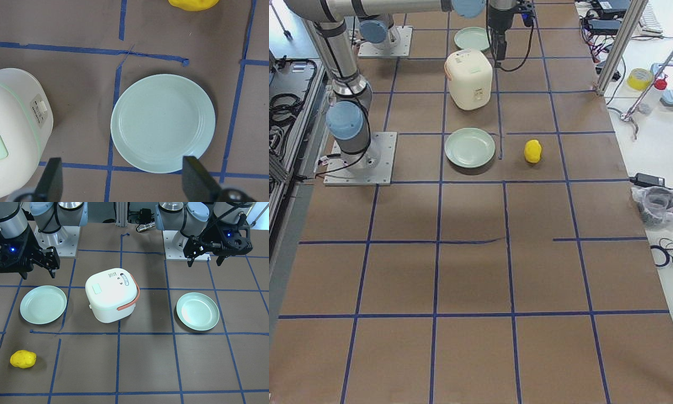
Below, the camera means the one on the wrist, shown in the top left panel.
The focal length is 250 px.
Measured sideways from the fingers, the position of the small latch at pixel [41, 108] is 11.1 centimeters left.
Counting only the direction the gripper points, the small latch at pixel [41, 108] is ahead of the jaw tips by 23.4 centimeters.
